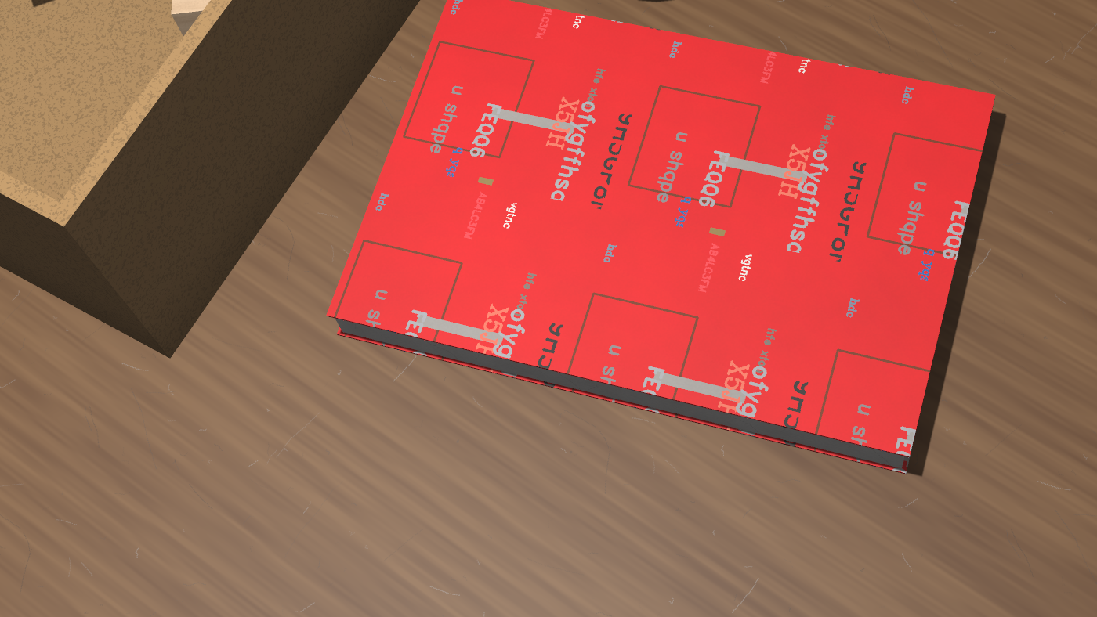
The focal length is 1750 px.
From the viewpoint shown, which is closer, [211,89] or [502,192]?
[211,89]

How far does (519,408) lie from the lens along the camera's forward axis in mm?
695

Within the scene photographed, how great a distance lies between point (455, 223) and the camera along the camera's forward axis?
710 mm

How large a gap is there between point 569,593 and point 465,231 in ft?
0.50

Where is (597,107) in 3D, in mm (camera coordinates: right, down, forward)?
(20, -83, 725)

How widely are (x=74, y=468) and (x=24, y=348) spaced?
6.1 cm

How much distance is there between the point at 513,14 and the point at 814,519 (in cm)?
25.1

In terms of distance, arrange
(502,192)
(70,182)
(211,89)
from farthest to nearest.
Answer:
(70,182) → (502,192) → (211,89)

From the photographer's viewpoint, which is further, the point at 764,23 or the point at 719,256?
the point at 764,23

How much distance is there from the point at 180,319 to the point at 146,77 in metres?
0.13

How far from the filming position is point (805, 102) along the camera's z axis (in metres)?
0.71

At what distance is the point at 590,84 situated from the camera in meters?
0.73

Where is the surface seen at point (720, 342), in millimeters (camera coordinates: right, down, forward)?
(66, 13, 675)

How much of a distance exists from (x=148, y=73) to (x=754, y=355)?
304mm

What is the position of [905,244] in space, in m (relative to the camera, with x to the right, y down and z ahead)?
(0.139, -0.025, 0.683)

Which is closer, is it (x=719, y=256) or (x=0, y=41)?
(x=719, y=256)

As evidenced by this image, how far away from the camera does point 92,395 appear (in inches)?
28.32

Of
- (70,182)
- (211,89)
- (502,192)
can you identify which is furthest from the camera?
(70,182)

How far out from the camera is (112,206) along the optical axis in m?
0.64

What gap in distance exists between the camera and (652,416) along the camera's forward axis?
0.69 meters

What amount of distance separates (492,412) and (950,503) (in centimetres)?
18.0

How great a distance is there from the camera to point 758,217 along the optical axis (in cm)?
69.6

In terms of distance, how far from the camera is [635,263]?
27.30 inches
